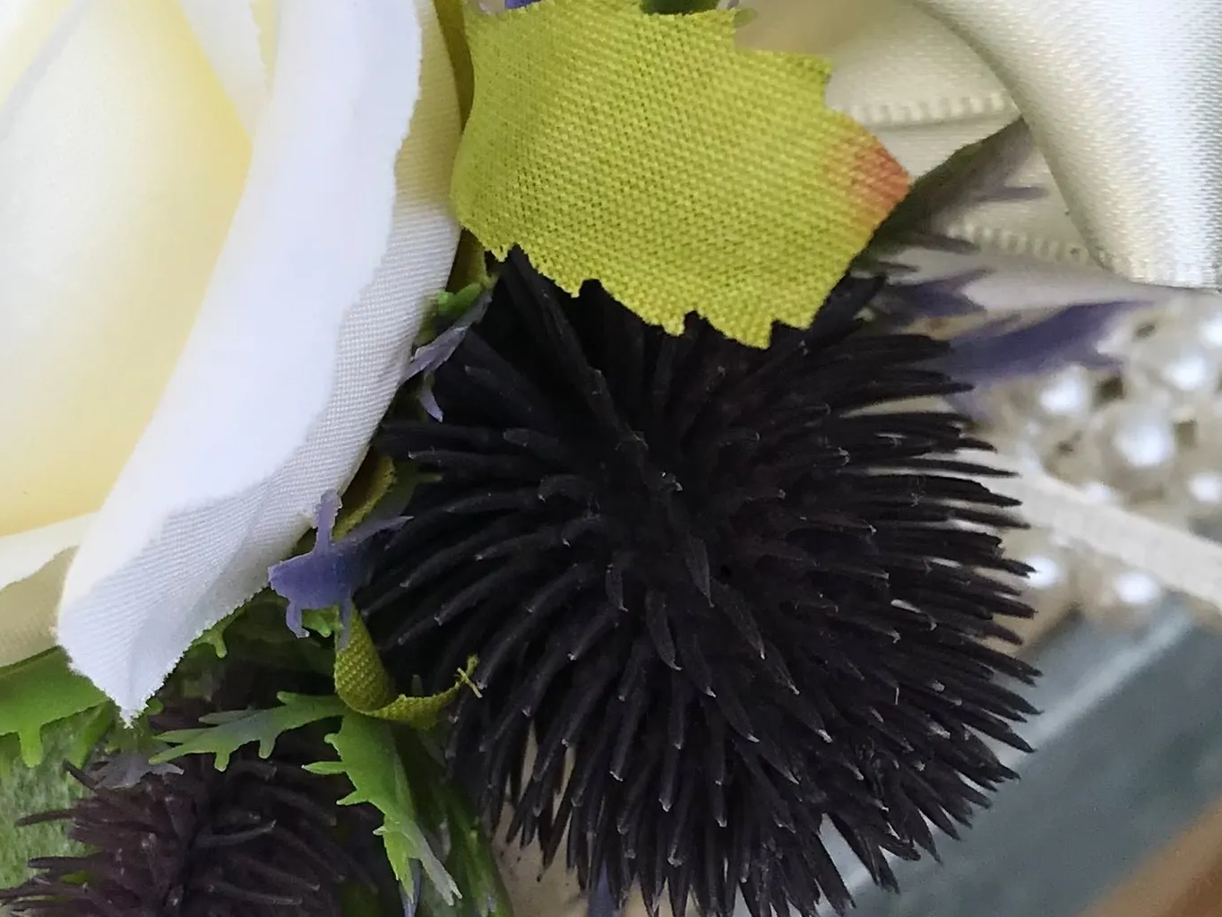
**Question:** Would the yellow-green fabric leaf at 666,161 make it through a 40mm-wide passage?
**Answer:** yes

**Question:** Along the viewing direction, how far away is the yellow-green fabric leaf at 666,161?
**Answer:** It's roughly 6.2in from the lens.

